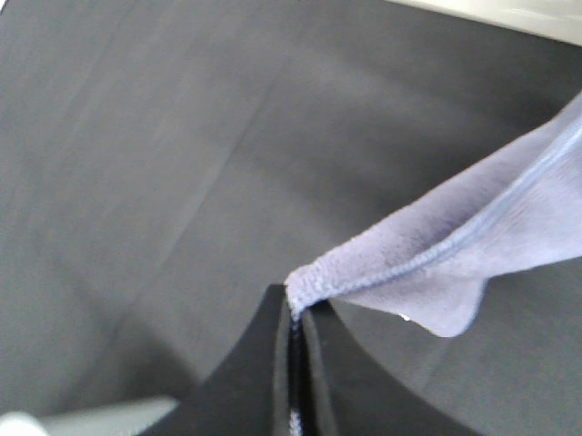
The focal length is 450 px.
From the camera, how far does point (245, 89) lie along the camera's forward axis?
57.9 centimetres

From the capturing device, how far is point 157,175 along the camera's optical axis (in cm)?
60.9

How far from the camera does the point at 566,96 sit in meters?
0.430

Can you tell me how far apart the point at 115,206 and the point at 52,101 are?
0.240 m

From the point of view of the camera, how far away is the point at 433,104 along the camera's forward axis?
0.477 m

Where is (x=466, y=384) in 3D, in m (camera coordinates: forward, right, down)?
(0.410, 0.161, 0.169)

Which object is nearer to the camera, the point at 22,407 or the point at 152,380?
the point at 152,380

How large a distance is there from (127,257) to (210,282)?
13.6cm

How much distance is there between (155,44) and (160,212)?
10.06 inches

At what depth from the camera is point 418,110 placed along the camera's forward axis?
18.98 inches

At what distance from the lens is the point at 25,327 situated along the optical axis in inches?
25.43

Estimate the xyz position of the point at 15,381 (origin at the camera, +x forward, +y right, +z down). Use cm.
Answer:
(63.1, -38.1, 25.6)

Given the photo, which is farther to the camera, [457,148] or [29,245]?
[29,245]

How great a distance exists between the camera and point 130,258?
1.956 ft

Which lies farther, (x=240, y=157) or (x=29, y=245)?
(x=29, y=245)

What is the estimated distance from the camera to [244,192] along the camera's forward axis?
0.548 m
